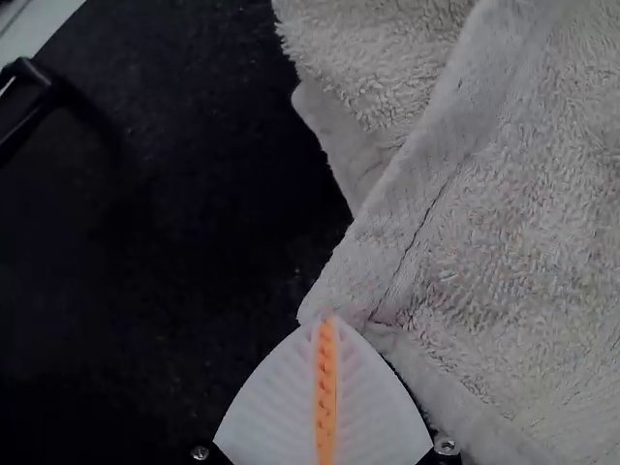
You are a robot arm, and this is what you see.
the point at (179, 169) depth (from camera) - 21.7 centimetres
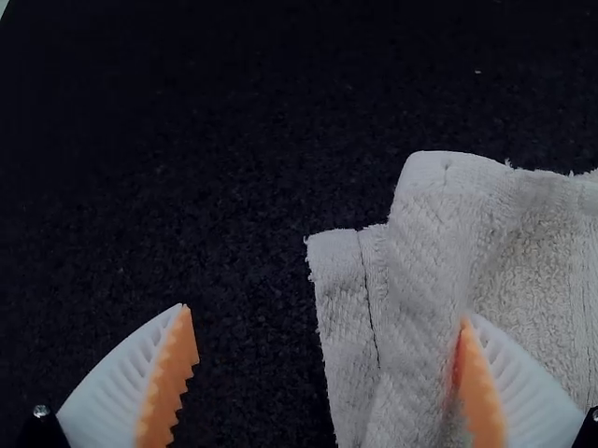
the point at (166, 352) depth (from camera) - 11.1 centimetres
